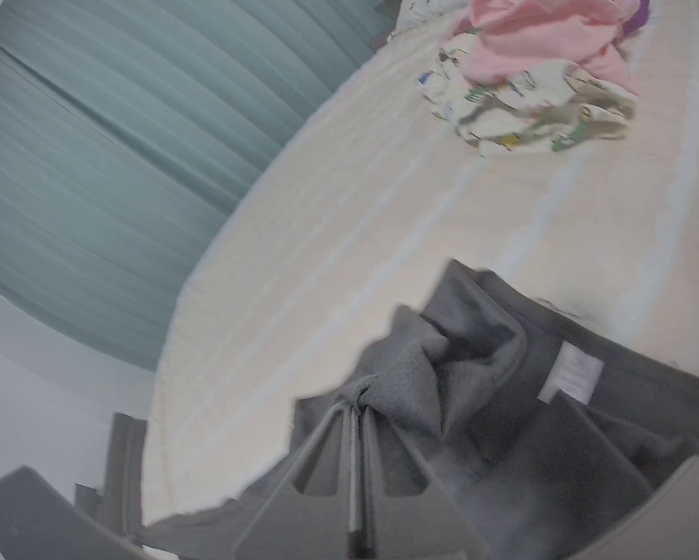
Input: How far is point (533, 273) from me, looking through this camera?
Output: 4.6 inches.
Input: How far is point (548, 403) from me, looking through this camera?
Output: 3.3 inches.
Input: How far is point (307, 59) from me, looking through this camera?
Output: 38.2 inches.
